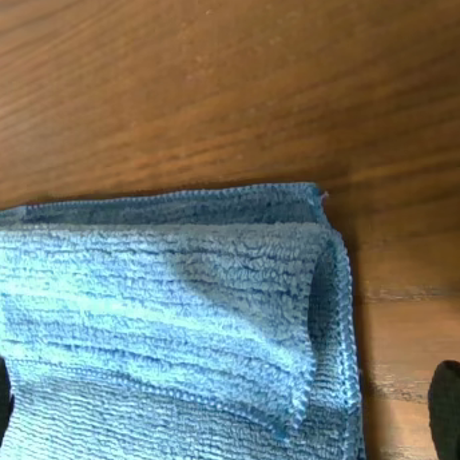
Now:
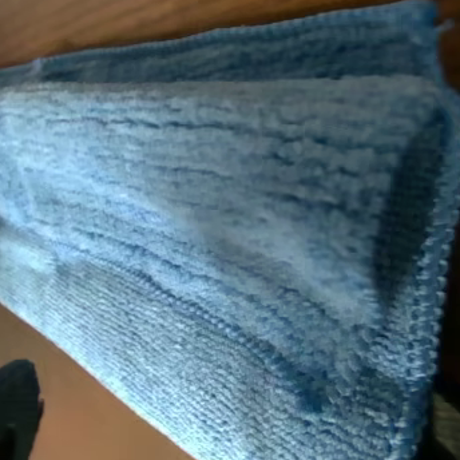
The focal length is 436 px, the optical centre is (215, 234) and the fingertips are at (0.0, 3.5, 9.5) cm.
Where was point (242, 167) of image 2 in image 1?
[225, 275]
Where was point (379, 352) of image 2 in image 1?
[325, 393]
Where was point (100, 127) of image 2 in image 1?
[106, 255]
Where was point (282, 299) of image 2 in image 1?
[248, 366]
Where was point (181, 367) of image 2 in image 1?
[165, 444]
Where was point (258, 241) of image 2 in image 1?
[231, 325]
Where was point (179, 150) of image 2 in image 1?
[177, 267]
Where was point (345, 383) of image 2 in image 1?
[302, 412]
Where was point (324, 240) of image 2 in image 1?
[280, 313]
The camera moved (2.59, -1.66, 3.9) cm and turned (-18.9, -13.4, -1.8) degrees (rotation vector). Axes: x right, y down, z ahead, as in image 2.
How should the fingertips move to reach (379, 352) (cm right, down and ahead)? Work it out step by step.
Match in image 1: (325, 393)
Lens distortion: small
With the camera's turn undone = (325, 393) rotated by (18.9, 13.4, 1.8) degrees = (429, 254)
Disparity in y = 254 - 352 = -98 px
Pixels from centre = 254 - 234 = 20 px
Depth = (focal length * move down - pixels from centre * move ahead) / disparity = (436 * (-1.66) - 20 * 3.9) / (-98) = (-723.76 - 78) / (-98) = -801.76 / (-98) = 8.2 cm
Right of the camera = (x - centre x) * depth / focal length = (379 - 215) * 8.2 / 436 = 3.1 cm
Down from the camera = (y - centre y) * depth / focal length = (352 - 234) * 8.2 / 436 = 2.2 cm
From the fingertips = (right, down, depth) - fingertips = (3.1, 2.2, 8.2) - (0.0, 3.5, 9.5) = (3.1, -1.3, -1.3) cm
Between the fingers? maybe
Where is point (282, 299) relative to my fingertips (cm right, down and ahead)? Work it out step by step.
Match in image 1: (248, 366)
Lens distortion: small
With the camera's turn undone = (248, 366) rotated by (18.9, 13.4, 1.8) degrees = (349, 223)
Disparity in y = 223 - 299 = -76 px
Pixels from centre = 223 - 234 = -11 px
Depth = (focal length * move down - pixels from centre * move ahead) / disparity = (436 * (-1.66) - (-11) * 3.9) / (-76) = (-723.76 - (-42.9)) / (-76) = -680.86 / (-76) = 9.0 cm
Right of the camera = (x - centre x) * depth / focal length = (282 - 215) * 9.0 / 436 = 1.4 cm
Down from the camera = (y - centre y) * depth / focal length = (299 - 234) * 9.0 / 436 = 1.3 cm
From the fingertips = (right, down, depth) - fingertips = (1.4, 1.3, 9.0) - (0.0, 3.5, 9.5) = (1.4, -2.2, -0.5) cm
Between the fingers? no
